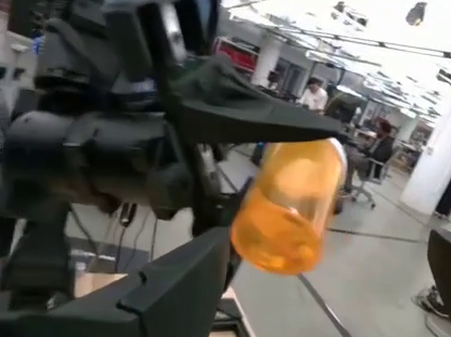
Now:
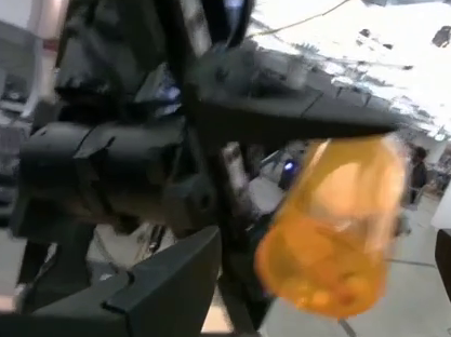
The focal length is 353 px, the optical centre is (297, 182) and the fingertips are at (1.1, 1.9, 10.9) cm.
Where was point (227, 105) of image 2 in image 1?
[204, 110]
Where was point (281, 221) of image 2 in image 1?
[249, 204]
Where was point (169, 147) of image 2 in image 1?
[152, 140]
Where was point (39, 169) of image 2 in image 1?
[26, 153]
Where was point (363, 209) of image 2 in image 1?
[312, 194]
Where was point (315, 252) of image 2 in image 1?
[274, 227]
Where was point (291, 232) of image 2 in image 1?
[256, 213]
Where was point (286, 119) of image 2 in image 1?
[251, 122]
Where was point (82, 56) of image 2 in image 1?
[61, 49]
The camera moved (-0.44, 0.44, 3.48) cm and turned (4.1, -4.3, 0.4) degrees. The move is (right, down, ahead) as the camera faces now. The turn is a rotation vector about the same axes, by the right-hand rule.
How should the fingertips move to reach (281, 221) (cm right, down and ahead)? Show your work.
Same point in image 1: (249, 204)
Lens distortion: small
Corrected for the turn = (249, 204) rotated by (-4.1, 4.3, -0.4) degrees = (276, 230)
Disparity in y = 230 - 221 = 9 px, too small to triangulate
Depth by eye ≈ 12.1 cm
Right of the camera = (x - centre x) · depth / focal length = (281 - 297) · 12.1 / 353 = -0.5 cm
Down from the camera = (y - centre y) · depth / focal length = (221 - 182) · 12.1 / 353 = 1.3 cm
From the fingertips = (right, down, depth) - fingertips = (-0.5, 1.3, 12.1) - (1.1, 1.9, 10.9) = (-1.6, -0.6, 1.2) cm
Is that point where the fingertips would close? maybe
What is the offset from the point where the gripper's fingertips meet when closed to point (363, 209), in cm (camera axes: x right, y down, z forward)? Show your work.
Same point in image 1: (312, 194)
Lens distortion: small
Corrected for the turn = (312, 194) rotated by (-4.1, 4.3, -0.4) degrees = (339, 219)
Disparity in x = 339 - 363 = -24 px
Pixels from centre = 339 - 297 = 42 px
Depth = (focal length · move right - pixels from centre · move ahead) / disparity = (353 · (-0.44) - 42 · 3.48) / (-24) = (-155.32 - 146.16) / (-24) = -301.48 / (-24) = 12.6 cm
Right of the camera = (x - centre x) · depth / focal length = (363 - 297) · 12.6 / 353 = 2.4 cm
Down from the camera = (y - centre y) · depth / focal length = (209 - 182) · 12.6 / 353 = 1.0 cm
From the fingertips = (right, down, depth) - fingertips = (2.4, 1.0, 12.6) - (1.1, 1.9, 10.9) = (1.3, -0.9, 1.7) cm
Is that point where the fingertips would close? no
